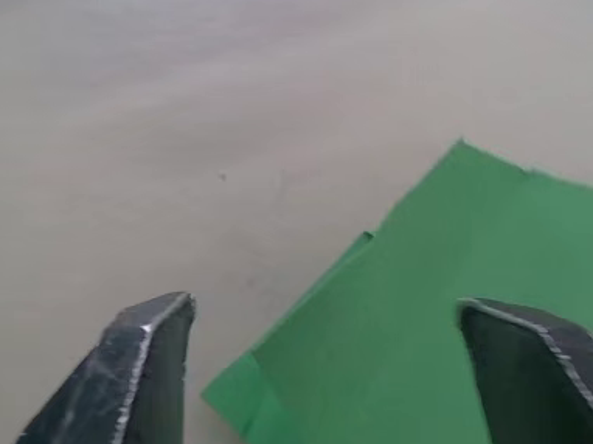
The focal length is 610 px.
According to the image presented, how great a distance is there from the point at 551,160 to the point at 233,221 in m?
0.12

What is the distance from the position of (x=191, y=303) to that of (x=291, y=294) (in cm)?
8.1

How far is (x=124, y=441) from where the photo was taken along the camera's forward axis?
61mm

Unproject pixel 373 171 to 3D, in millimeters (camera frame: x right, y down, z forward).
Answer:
(28, -18, 220)

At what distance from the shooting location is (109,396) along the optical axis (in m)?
0.07

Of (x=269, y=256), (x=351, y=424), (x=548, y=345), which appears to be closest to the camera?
(x=548, y=345)

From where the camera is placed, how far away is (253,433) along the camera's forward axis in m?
0.15

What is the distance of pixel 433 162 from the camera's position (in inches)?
8.83

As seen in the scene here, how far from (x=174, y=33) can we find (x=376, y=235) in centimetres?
14.1

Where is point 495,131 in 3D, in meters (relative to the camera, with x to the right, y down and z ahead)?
(0.077, -0.035, 0.237)

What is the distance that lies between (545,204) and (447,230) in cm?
3.9

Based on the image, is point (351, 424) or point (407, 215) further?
point (407, 215)

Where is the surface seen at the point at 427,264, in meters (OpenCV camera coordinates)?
(0.041, 0.013, 0.192)

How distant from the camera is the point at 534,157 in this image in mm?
229

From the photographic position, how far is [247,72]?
0.26m

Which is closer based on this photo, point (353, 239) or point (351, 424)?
point (351, 424)

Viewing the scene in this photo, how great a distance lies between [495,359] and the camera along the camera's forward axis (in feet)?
0.29

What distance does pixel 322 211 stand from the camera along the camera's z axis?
0.20 meters

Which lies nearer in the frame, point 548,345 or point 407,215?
point 548,345

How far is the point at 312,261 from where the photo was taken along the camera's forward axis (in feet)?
0.63

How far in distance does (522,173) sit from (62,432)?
0.20 m

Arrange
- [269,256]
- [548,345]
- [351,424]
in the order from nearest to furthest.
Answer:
[548,345]
[351,424]
[269,256]

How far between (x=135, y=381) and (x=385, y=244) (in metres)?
0.14
